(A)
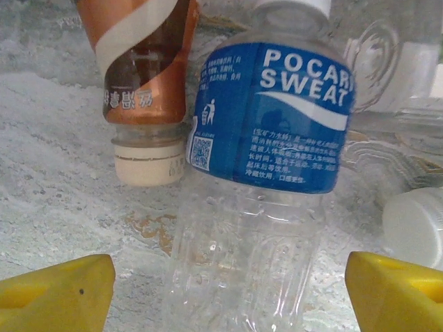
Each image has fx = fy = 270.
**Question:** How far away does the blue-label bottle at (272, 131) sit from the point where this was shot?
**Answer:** 91mm

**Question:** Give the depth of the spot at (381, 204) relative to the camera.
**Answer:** 164mm

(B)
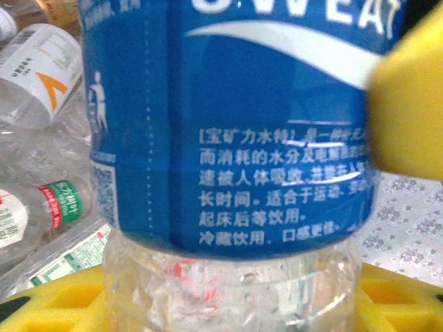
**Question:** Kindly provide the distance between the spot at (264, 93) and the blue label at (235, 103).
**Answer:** 5mm

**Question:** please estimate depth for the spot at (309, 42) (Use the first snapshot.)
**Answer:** 92mm

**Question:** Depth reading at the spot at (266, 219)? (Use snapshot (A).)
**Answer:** 158mm

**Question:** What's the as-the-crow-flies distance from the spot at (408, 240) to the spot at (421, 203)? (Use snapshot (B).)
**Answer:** 99mm

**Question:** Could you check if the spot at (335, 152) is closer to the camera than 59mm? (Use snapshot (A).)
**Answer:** no

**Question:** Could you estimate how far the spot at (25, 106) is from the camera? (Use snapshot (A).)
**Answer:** 138mm

